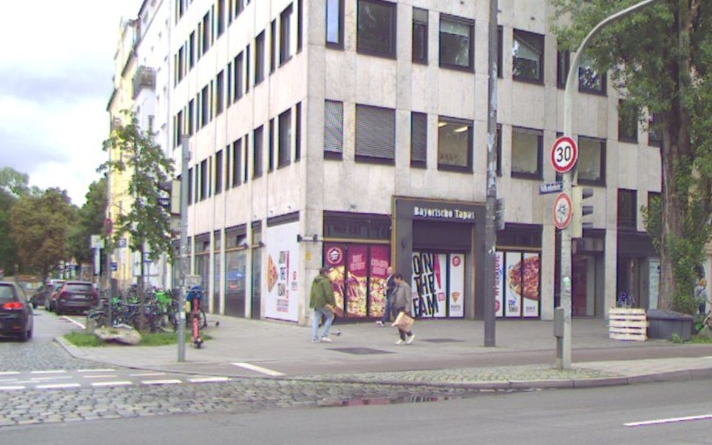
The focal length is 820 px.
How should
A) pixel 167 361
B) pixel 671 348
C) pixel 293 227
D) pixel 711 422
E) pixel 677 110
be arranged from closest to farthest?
pixel 711 422 < pixel 167 361 < pixel 671 348 < pixel 677 110 < pixel 293 227

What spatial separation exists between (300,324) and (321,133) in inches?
231

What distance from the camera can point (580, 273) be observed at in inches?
1257

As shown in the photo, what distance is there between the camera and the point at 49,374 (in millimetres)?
11677

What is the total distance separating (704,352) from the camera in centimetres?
1603

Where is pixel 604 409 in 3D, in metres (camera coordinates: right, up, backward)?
(2.95, -2.13, -9.45)

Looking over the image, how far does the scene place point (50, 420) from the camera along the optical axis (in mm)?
8782

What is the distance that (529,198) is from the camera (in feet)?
95.9

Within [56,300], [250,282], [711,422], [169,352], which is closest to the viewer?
[711,422]

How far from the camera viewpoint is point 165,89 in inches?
1886

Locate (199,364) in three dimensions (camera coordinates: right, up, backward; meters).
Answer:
(-2.51, -2.21, -13.30)

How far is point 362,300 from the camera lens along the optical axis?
85.1ft

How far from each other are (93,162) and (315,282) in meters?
6.69

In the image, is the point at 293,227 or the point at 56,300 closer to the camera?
the point at 293,227

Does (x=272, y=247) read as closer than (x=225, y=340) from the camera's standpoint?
No

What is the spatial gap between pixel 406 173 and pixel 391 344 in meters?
10.6

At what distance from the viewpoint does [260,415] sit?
917 cm

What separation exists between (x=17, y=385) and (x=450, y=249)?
61.7ft

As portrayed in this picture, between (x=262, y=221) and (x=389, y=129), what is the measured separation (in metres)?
5.68

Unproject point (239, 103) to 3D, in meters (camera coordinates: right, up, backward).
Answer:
(-4.45, 4.40, -32.25)

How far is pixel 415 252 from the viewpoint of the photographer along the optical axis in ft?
89.7

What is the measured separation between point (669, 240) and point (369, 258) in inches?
364
